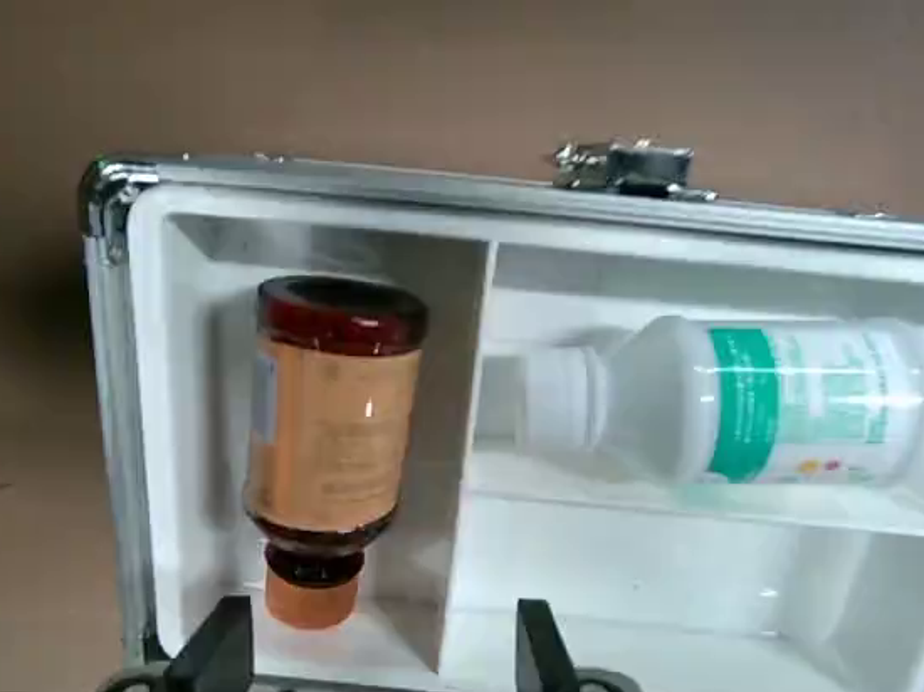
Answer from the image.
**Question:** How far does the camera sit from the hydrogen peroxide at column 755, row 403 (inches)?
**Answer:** 6.0 inches

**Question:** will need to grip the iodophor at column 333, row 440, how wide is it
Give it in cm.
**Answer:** 4.1 centimeters

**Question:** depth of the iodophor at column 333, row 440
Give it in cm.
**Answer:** 16.1 centimeters

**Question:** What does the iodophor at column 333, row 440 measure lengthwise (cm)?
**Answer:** 10.2 centimeters

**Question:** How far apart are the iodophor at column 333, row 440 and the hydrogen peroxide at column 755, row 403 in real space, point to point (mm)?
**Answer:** 101 millimeters

